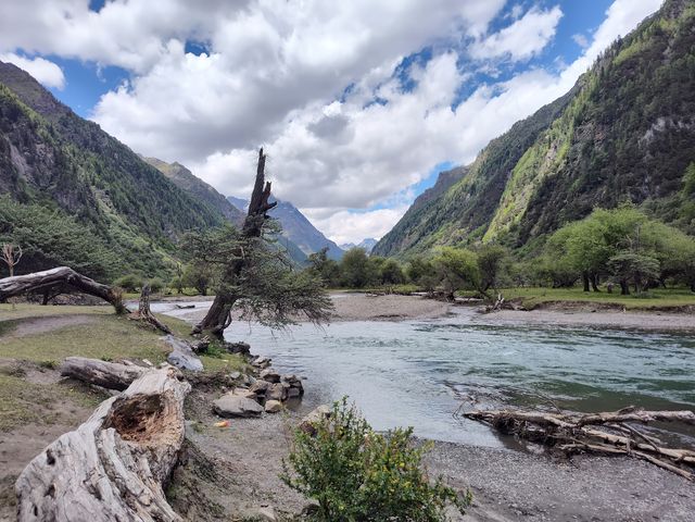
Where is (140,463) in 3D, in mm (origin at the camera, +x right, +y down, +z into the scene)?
(-2933, 2871, 5645)

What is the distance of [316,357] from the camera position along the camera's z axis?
95.5 ft

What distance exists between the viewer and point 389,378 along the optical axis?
72.5 ft

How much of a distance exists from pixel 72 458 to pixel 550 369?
2486 centimetres

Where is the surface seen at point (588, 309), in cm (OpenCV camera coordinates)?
(3185, 640, 5272)

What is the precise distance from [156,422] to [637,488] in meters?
11.5

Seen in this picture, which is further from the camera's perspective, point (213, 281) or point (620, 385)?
point (213, 281)

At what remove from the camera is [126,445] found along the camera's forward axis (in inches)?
227

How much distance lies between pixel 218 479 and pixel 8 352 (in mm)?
9723

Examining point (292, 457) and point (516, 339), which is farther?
point (516, 339)

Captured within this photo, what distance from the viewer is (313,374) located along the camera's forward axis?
2347 centimetres

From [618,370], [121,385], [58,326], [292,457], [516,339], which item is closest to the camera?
[292,457]

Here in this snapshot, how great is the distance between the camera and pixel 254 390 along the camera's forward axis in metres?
16.7

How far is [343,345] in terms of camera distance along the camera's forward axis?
113 ft

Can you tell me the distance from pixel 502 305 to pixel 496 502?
189 feet

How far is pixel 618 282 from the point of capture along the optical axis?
68438 millimetres

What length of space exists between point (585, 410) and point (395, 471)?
14.2 m

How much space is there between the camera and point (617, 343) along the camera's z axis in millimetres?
32031

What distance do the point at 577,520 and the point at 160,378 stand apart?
9.78 meters

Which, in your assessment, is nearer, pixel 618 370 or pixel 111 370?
pixel 111 370

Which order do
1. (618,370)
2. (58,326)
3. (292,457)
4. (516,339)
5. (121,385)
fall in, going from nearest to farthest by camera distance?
(292,457), (121,385), (58,326), (618,370), (516,339)

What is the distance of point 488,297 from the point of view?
3098 inches

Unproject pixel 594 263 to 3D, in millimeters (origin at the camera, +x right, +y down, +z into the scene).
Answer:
(40214, 442, 64812)
